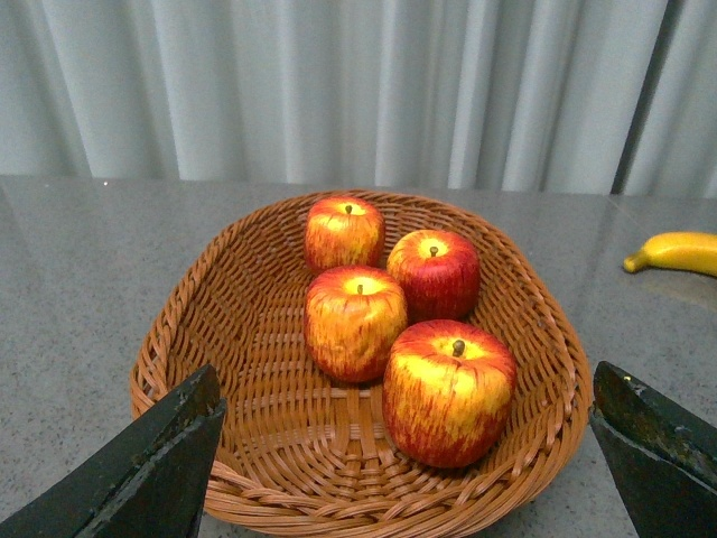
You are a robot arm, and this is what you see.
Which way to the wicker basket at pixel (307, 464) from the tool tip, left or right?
Confirmed: left.

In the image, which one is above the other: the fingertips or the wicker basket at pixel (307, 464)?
In the image, the fingertips are above the wicker basket at pixel (307, 464).

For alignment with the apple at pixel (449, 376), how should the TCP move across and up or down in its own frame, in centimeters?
Move the gripper 3.1 centimeters right and 7.4 centimeters down.

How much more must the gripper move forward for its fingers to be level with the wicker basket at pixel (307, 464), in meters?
0.075 meters or so.

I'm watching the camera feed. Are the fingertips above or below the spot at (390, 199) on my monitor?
The fingertips appear below the spot at (390, 199) in the 2D image.

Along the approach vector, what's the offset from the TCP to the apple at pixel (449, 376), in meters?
Close to 0.074 meters.

